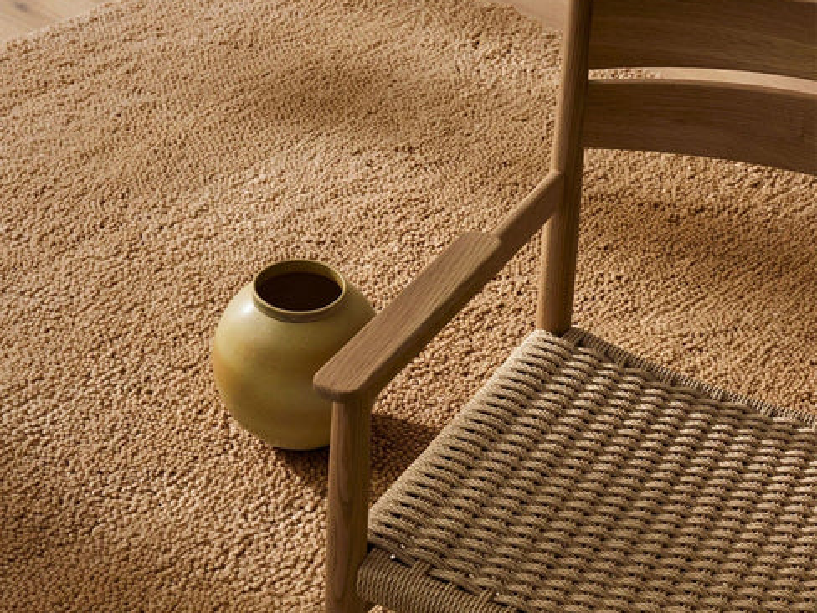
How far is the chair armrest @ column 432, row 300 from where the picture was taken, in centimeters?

Approximately 212.1 centimeters.

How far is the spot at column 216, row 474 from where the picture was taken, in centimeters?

Approximately 304.0 centimeters.

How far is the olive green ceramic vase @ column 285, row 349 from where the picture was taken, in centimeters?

Approximately 289.4 centimeters.

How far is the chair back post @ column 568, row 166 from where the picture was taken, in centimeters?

Approximately 241.7 centimeters.

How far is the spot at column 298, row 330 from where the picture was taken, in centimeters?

Approximately 289.4 centimeters.

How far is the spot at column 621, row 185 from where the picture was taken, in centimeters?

Approximately 363.1 centimeters.

